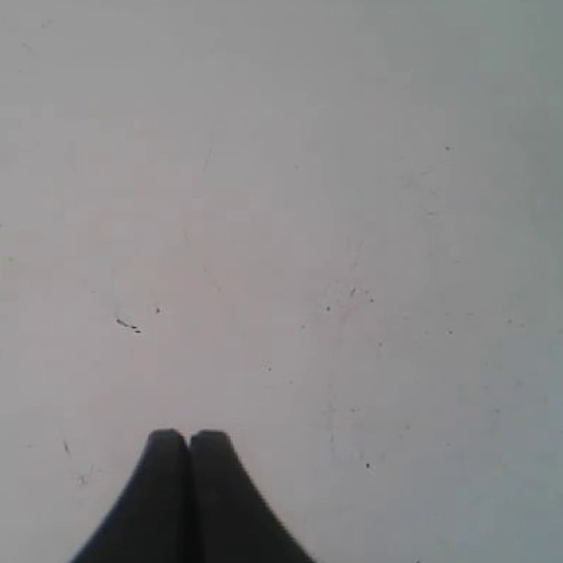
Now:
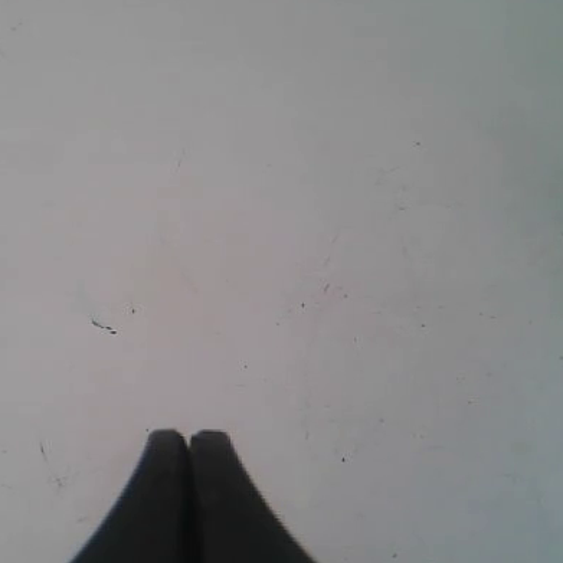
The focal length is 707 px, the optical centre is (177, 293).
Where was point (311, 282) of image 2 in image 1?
[336, 286]
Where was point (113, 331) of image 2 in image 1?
[137, 330]
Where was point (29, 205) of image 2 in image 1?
[55, 203]
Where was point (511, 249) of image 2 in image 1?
[541, 257]
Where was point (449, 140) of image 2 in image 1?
[479, 145]
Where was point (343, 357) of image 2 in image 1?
[367, 362]
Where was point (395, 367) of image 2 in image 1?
[419, 374]
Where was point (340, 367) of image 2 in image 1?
[364, 373]
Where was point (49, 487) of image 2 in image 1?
[71, 484]
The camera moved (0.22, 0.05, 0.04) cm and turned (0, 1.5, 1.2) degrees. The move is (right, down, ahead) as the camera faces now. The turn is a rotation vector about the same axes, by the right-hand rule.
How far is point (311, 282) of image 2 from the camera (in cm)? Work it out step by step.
Same point in image 1: (336, 286)
Lens distortion: small
Without the rotation = (336, 286) rotated by (0, -1.5, -1.2) degrees = (316, 283)
Disparity in x = 316 - 311 = 5 px, too small to triangulate
Estimated depth ≈ 34.4 cm
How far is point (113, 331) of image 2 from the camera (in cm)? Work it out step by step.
Same point in image 1: (137, 330)
Lens distortion: small
Without the rotation = (137, 330) rotated by (0, -1.5, -1.2) degrees = (119, 331)
Disparity in x = 119 - 113 = 6 px, too small to triangulate
Estimated depth ≈ 32.4 cm
